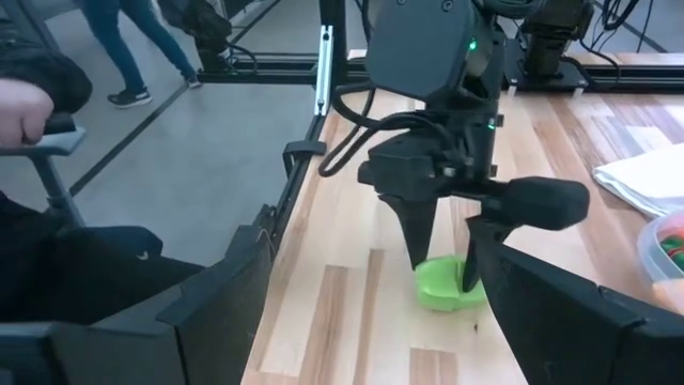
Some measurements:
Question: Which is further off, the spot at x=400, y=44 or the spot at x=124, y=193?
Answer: spot at x=124, y=193

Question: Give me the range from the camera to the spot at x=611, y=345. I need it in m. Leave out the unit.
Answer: 0.060

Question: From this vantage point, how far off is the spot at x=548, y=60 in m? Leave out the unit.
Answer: 0.576

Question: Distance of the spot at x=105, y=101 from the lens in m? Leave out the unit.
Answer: 2.411

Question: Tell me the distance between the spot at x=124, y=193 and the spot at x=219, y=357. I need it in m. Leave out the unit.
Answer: 1.936

